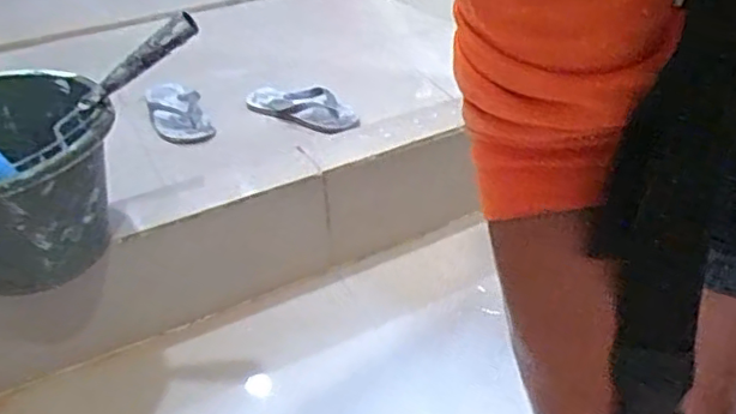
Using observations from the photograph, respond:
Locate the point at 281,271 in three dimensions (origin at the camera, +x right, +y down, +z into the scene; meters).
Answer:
(-0.117, 0.089, 0.938)

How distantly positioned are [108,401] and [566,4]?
30.76 inches

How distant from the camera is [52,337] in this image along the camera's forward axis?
2.853 ft

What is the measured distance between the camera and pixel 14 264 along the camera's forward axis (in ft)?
2.396

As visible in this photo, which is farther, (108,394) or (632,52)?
(108,394)

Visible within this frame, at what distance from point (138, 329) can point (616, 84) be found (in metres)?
0.745

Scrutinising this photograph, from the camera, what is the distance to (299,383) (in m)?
0.837

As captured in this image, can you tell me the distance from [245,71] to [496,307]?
831mm

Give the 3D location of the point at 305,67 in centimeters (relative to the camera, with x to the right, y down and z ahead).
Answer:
(-13.6, -30.3, 155.0)

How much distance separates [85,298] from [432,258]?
0.457 meters

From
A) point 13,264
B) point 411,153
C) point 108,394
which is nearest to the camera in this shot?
point 13,264

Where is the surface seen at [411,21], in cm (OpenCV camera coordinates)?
(10.7, -43.8, 166.8)

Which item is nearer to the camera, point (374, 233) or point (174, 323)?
point (174, 323)

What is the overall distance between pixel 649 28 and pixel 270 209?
2.176 ft

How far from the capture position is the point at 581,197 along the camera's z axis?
1.085 feet

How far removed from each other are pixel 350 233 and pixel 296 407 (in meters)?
0.267

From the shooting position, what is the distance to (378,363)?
2.833ft

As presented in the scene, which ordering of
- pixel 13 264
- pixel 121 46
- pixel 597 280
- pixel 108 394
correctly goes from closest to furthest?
pixel 597 280 → pixel 13 264 → pixel 108 394 → pixel 121 46

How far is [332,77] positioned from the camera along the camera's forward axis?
1.550 metres

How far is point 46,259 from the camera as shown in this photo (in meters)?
0.727

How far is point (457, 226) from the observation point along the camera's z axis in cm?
102.9

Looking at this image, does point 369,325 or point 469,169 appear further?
point 469,169

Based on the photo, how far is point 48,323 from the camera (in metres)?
0.864
